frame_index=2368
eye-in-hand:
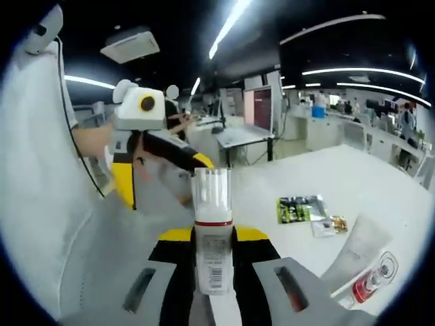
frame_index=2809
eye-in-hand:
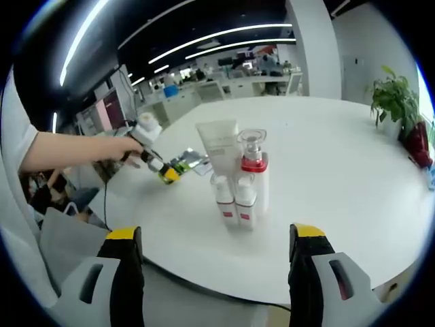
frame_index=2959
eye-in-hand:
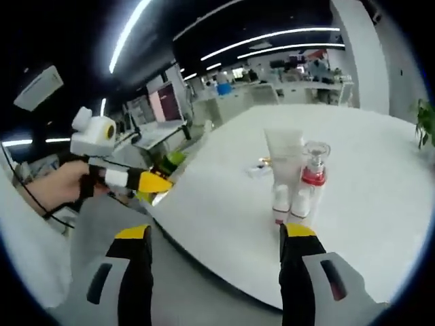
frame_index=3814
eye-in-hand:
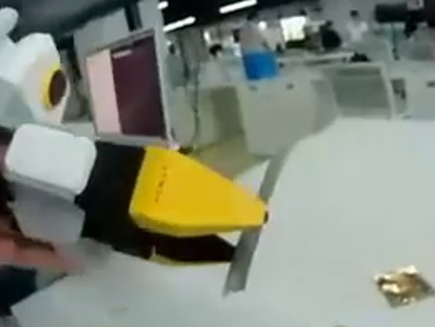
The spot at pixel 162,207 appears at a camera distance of 12.2 cm.
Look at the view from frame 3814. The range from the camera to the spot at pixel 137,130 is 76.6 cm.
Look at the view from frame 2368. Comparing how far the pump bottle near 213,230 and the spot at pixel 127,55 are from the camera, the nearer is the pump bottle near 213,230.
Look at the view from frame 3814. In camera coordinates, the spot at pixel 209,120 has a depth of 376.9 cm.
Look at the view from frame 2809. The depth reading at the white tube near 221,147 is 21.1 cm.
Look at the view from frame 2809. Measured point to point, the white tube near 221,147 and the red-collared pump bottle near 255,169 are 5.9 cm apart.
